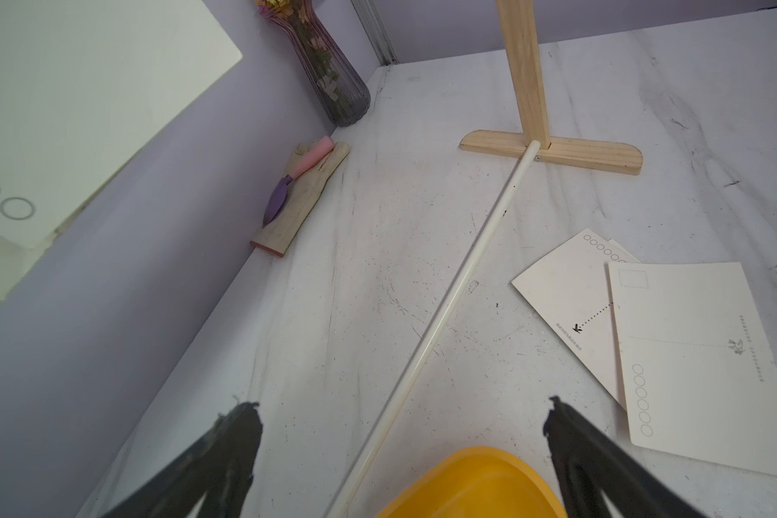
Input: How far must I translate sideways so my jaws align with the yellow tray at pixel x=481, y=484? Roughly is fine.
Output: Around 6 cm to the right.
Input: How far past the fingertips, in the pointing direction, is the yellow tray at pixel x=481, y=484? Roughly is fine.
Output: 7 cm or so.
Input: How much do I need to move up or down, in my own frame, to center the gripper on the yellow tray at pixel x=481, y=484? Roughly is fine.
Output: It's 18 cm down.
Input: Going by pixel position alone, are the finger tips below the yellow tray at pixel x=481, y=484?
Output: No.
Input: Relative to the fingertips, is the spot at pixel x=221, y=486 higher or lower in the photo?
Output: In the photo, the spot at pixel x=221, y=486 appears lower than the fingertips.
